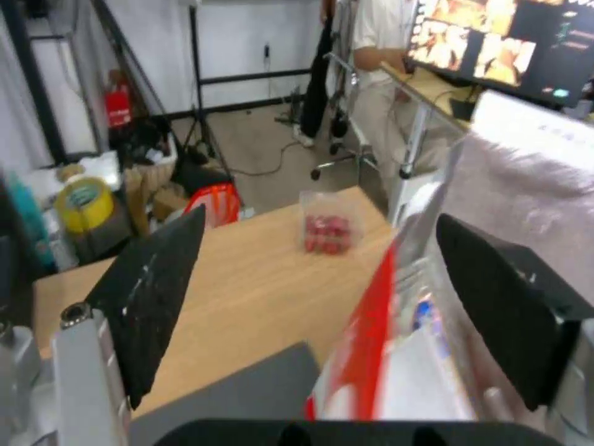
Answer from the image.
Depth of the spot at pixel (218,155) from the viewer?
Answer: about 7.5 ft
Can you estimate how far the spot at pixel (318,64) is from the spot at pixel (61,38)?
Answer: about 5.1 ft
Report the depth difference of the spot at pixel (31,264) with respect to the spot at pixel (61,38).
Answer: about -2.4 ft
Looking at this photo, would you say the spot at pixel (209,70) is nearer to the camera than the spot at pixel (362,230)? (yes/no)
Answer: no
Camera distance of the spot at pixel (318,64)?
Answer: about 7.4 ft
